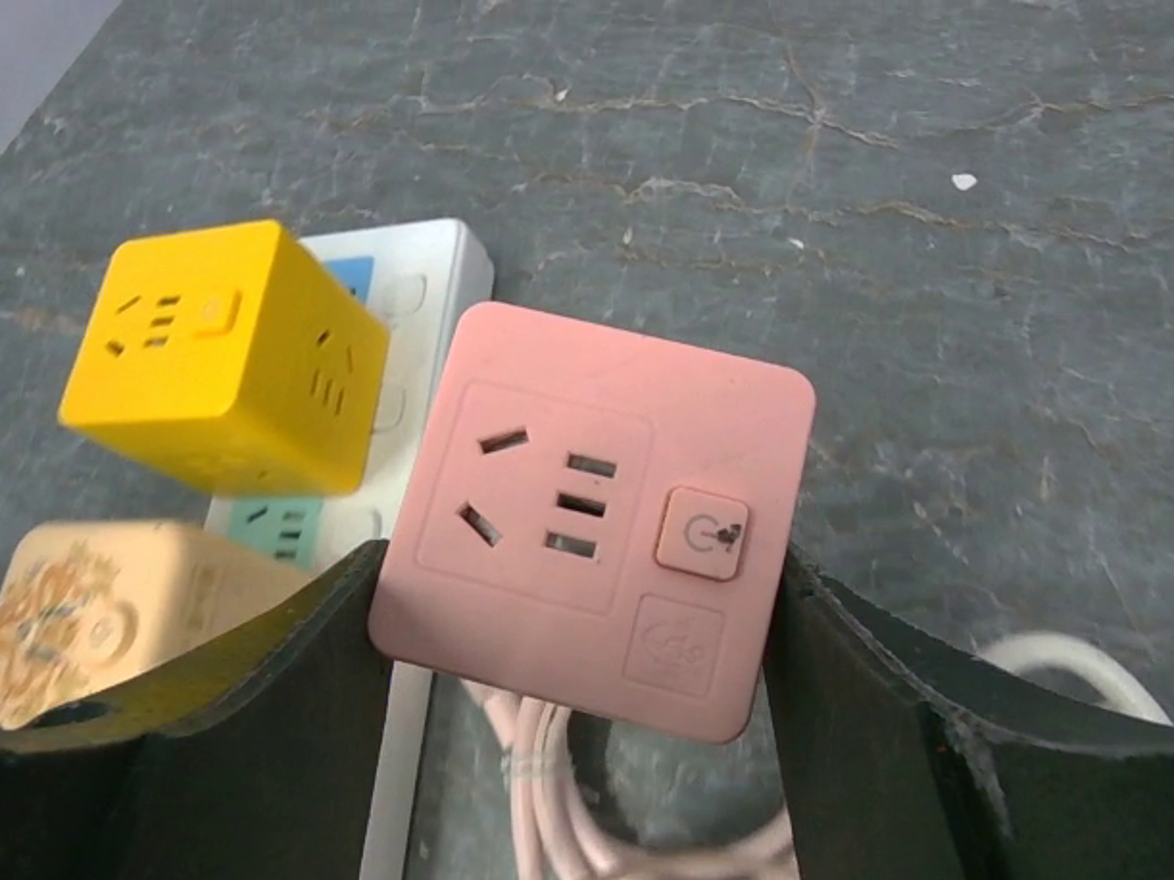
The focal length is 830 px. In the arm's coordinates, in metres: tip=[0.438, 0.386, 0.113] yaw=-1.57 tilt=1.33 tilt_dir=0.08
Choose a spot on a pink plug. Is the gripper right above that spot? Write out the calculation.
Pink plug: at (577, 585)
Spot straight below the gripper: (578, 556)
Gap right in the image: about 0.007 m
Gap up in the image: about -0.012 m
Image right, in the arm's axes = (cos(yaw), sin(yaw)) = (cos(-1.57), sin(-1.57)) = (0.001, -1.000)
Image up, in the arm's axes = (-sin(yaw), cos(yaw)) = (1.000, 0.001)
Move = gap right * image right + gap up * image up = 0.007 * (0.001, -1.000) + (-0.012) * (1.000, 0.001) = (-0.012, -0.007) m
Goal = tip + move = (0.438, 0.386) + (-0.012, -0.007) = (0.426, 0.379) m
Distance to move = sqrt((-0.012)^2 + (-0.007)^2) = 0.014 m
Lined up (within 0.02 m)? 0.014 < 0.02, so yes
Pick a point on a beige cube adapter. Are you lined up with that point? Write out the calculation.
Beige cube adapter: at (125, 590)
Spot straight below the gripper: (578, 556)
Gap right in the image: about -0.112 m
Gap up in the image: about 0.005 m, after correcting for the viewing angle (in raw pixels, the point is below the landing spot)
Image right, in the arm's axes = (cos(yaw), sin(yaw)) = (cos(-1.57), sin(-1.57)) = (0.001, -1.000)
Image up, in the arm's axes = (-sin(yaw), cos(yaw)) = (1.000, 0.001)
Move = gap right * image right + gap up * image up = -0.112 * (0.001, -1.000) + 0.005 * (1.000, 0.001) = (0.005, 0.112) m
Goal = tip + move = (0.438, 0.386) + (0.005, 0.112) = (0.443, 0.498) m
Distance to move = sqrt(0.005^2 + 0.112^2) = 0.112 m
Lined up (within 0.02 m)? 0.112 >= 0.02, so no
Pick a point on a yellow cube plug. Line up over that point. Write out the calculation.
Yellow cube plug: at (227, 373)
Spot straight below the gripper: (578, 556)
Gap right in the image: about -0.095 m
Gap up in the image: about 0.059 m
Image right, in the arm's axes = (cos(yaw), sin(yaw)) = (cos(-1.57), sin(-1.57)) = (0.001, -1.000)
Image up, in the arm's axes = (-sin(yaw), cos(yaw)) = (1.000, 0.001)
Move = gap right * image right + gap up * image up = -0.095 * (0.001, -1.000) + 0.059 * (1.000, 0.001) = (0.059, 0.095) m
Goal = tip + move = (0.438, 0.386) + (0.059, 0.095) = (0.497, 0.481) m
Distance to move = sqrt(0.059^2 + 0.095^2) = 0.112 m
Lined up already (within 0.02 m)? 0.112 >= 0.02, so no
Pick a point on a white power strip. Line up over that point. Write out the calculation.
White power strip: at (419, 269)
Spot straight below the gripper: (578, 556)
Gap right in the image: about -0.076 m
Gap up in the image: about 0.127 m
Image right, in the arm's axes = (cos(yaw), sin(yaw)) = (cos(-1.57), sin(-1.57)) = (0.001, -1.000)
Image up, in the arm's axes = (-sin(yaw), cos(yaw)) = (1.000, 0.001)
Move = gap right * image right + gap up * image up = -0.076 * (0.001, -1.000) + 0.127 * (1.000, 0.001) = (0.127, 0.076) m
Goal = tip + move = (0.438, 0.386) + (0.127, 0.076) = (0.565, 0.462) m
Distance to move = sqrt(0.127^2 + 0.076^2) = 0.148 m
Lined up already (within 0.02 m)? 0.148 >= 0.02, so no
